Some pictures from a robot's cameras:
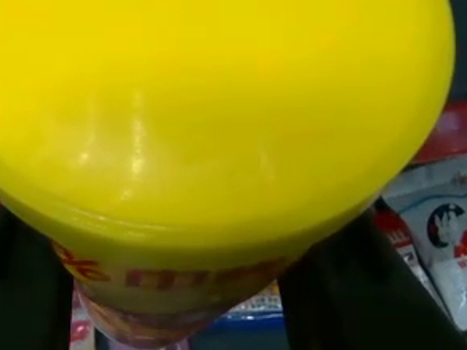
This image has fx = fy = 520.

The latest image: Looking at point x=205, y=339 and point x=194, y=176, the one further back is point x=205, y=339.
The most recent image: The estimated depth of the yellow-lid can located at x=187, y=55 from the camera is 61 mm.
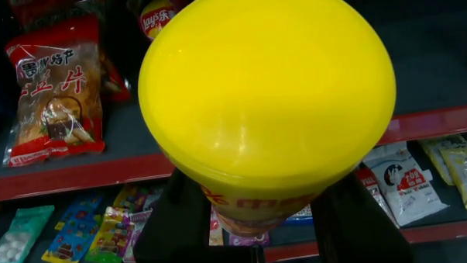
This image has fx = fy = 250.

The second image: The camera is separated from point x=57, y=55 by 464 mm.
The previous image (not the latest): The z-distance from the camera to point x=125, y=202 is 56 mm.
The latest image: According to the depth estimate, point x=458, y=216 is 620 mm from the camera.
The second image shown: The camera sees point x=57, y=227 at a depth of 804 mm.
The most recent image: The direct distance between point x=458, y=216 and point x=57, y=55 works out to 975 mm.
